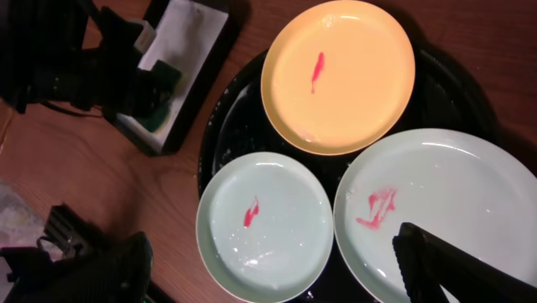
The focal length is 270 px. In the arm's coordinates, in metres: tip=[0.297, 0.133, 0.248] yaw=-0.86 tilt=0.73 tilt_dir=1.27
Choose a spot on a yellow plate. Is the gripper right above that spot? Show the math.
Yellow plate: at (340, 76)
Where the gripper would land: (357, 215)
Error right in the picture ≈ -0.011 m
Error up in the picture ≈ 0.168 m
Picture right, in the arm's axes = (cos(yaw), sin(yaw)) = (cos(-0.86), sin(-0.86)) = (0.652, -0.758)
Picture up, in the arm's axes = (-sin(yaw), cos(yaw)) = (0.758, 0.652)
Move = error right × picture right + error up × picture up = -0.011 × (0.652, -0.758) + 0.168 × (0.758, 0.652) = (0.120, 0.118) m
Goal = tip + move = (0.297, 0.133) + (0.120, 0.118) = (0.417, 0.251) m
Distance to move = √(0.120² + 0.118²) = 0.168 m
Lined up (within 0.02 m)? 0.168 ≥ 0.02, so no
